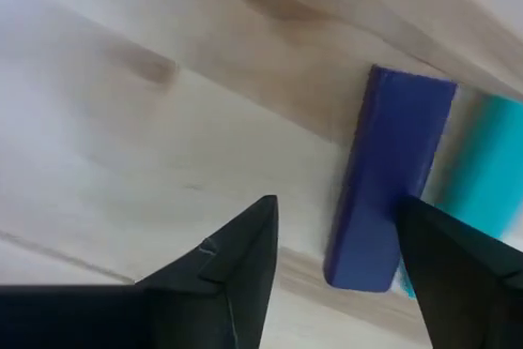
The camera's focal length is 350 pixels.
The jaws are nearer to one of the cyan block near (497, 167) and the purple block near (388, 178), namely the purple block.
